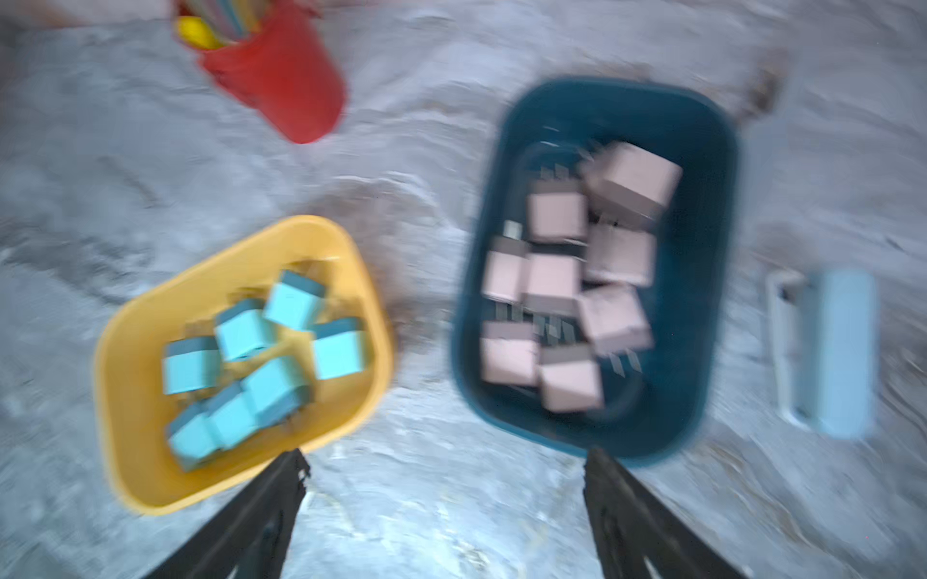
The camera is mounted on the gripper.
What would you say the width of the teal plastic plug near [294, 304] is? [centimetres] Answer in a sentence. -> I'd estimate 4.4 cm.
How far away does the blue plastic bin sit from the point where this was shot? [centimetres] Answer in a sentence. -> The depth is 26.4 cm.
